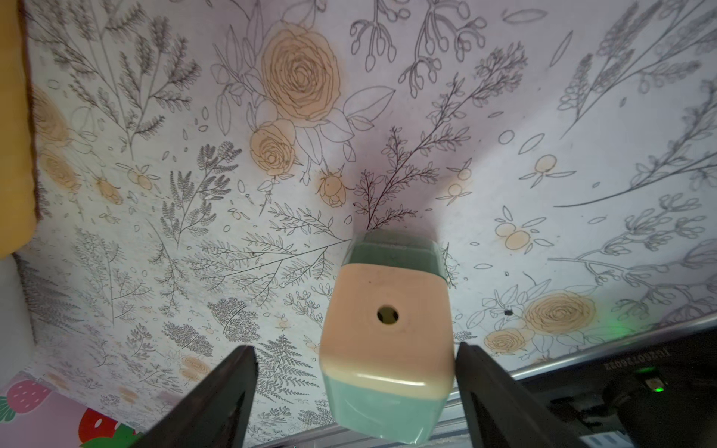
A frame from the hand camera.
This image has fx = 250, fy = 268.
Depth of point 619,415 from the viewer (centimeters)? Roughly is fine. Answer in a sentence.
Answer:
The z-distance from the camera to point 619,415 is 17 centimeters.
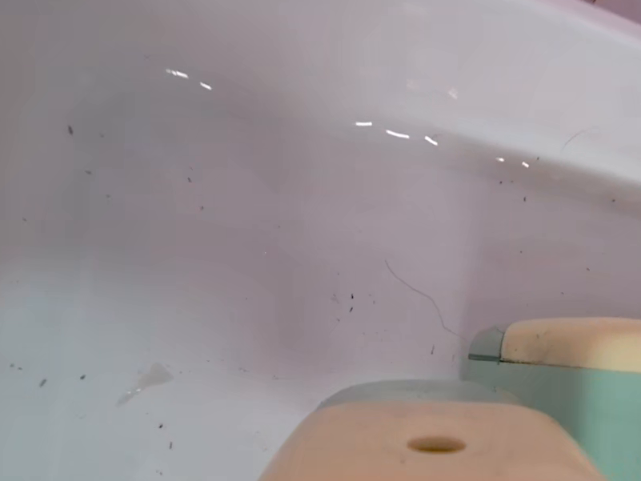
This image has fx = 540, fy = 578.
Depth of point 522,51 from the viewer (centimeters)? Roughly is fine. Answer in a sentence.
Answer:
The z-distance from the camera to point 522,51 is 17 centimeters.
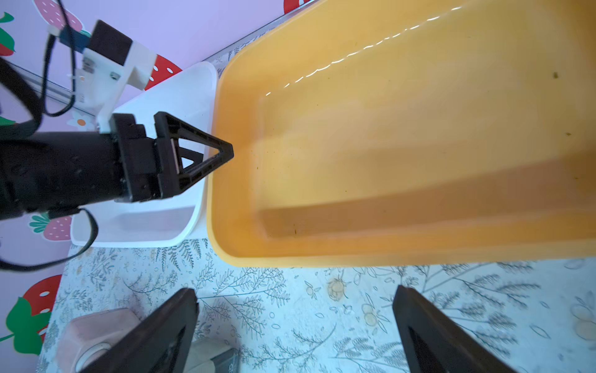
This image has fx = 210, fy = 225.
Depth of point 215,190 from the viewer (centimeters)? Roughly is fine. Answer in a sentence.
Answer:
The z-distance from the camera to point 215,190 is 25 centimeters.
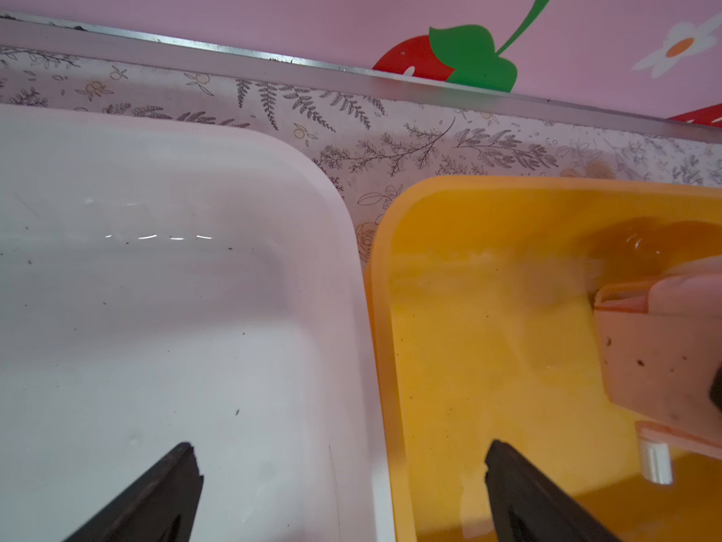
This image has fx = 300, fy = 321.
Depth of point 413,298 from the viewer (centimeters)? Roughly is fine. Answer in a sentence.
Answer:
The z-distance from the camera to point 413,298 is 21 centimeters.
